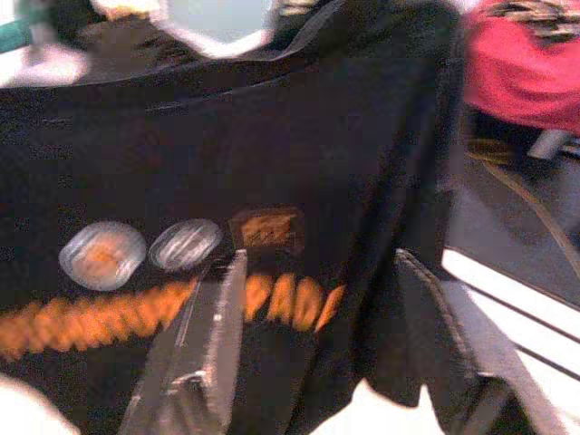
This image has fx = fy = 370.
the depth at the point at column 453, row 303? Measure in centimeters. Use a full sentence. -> Relative to the camera, the point at column 453, row 303 sits at a depth of 8.4 cm.
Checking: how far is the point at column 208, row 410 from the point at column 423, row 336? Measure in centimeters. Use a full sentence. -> A straight line from the point at column 208, row 410 to the point at column 423, row 336 would be 5.2 cm long.
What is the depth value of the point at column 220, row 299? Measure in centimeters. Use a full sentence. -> The point at column 220, row 299 appears at a camera distance of 8.4 cm.
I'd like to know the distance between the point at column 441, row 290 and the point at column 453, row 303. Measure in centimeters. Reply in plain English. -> Straight-line distance, the point at column 441, row 290 to the point at column 453, row 303: 0.4 cm.
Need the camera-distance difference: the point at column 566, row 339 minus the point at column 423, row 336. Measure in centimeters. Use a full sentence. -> The camera's distance to the point at column 566, row 339 is greater than its distance to the point at column 423, row 336 by 83.4 cm.
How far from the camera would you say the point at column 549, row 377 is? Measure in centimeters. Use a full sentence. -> In camera coordinates, the point at column 549, row 377 has a depth of 85.7 cm.
